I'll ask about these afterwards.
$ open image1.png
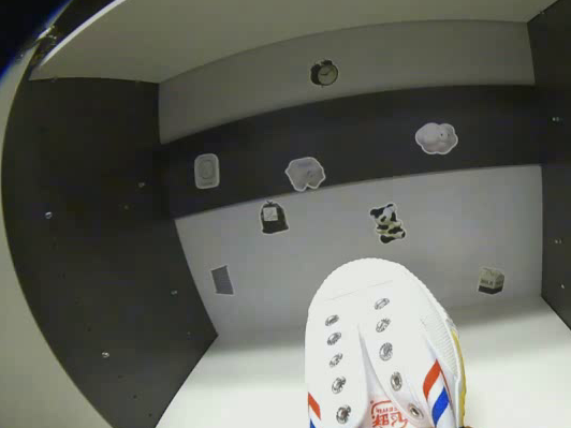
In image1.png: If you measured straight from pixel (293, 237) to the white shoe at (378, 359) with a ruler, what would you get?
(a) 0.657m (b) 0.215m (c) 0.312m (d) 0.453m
(c) 0.312m
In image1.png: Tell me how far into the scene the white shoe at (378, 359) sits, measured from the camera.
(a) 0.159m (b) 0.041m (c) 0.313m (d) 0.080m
(a) 0.159m
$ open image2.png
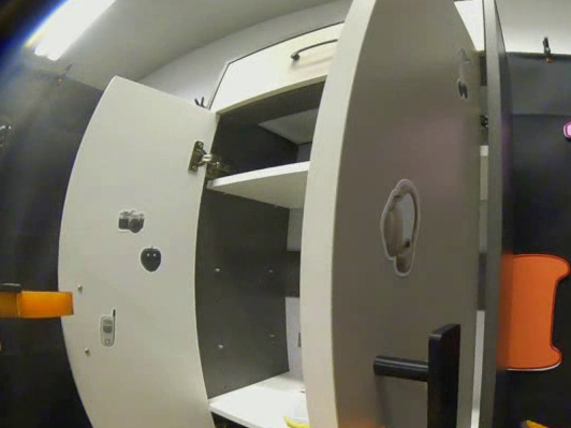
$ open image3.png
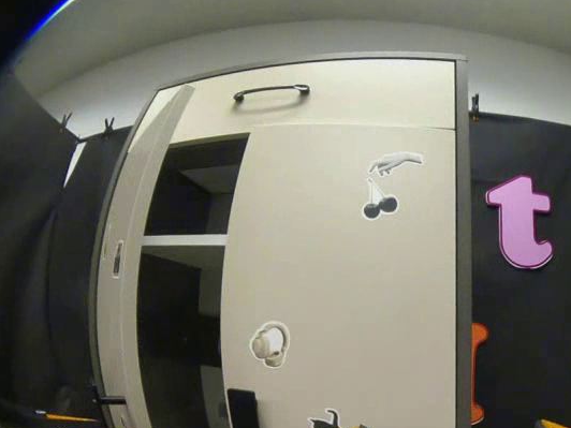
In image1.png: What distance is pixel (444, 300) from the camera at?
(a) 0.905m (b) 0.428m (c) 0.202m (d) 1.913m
(b) 0.428m
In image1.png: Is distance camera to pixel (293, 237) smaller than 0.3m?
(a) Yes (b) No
(b) No
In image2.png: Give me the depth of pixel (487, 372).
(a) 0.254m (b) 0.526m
(a) 0.254m
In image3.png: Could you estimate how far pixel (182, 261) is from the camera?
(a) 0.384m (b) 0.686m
(b) 0.686m
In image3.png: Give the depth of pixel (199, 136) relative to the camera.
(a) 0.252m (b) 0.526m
(b) 0.526m
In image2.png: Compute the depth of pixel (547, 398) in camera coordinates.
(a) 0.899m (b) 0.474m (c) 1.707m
(b) 0.474m
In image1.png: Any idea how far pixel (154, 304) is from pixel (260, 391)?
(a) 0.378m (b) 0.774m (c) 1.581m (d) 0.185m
(d) 0.185m
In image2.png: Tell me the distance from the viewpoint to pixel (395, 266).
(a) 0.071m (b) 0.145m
(b) 0.145m
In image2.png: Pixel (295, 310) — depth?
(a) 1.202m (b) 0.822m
(b) 0.822m
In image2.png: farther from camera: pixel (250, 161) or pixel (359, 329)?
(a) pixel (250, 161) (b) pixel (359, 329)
(a) pixel (250, 161)
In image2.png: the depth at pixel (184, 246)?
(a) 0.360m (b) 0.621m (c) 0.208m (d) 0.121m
(b) 0.621m
